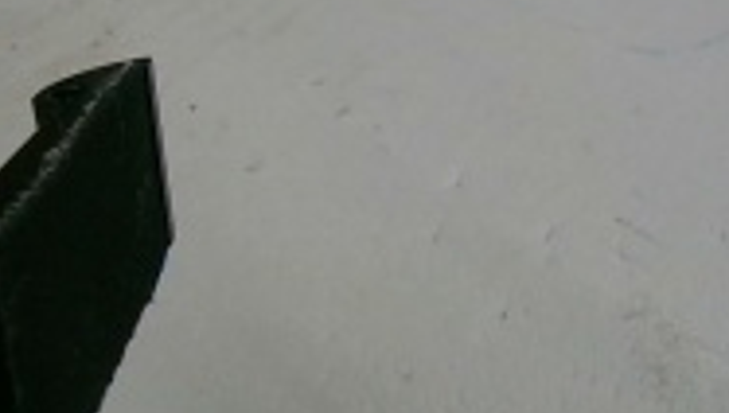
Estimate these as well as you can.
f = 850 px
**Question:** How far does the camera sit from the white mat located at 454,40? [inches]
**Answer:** 10

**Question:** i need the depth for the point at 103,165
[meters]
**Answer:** 0.10

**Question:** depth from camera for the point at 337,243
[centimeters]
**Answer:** 21

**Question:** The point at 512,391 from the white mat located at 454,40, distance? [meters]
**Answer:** 0.12

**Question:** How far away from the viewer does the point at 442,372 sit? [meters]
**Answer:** 0.19

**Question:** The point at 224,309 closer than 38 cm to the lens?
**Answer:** Yes

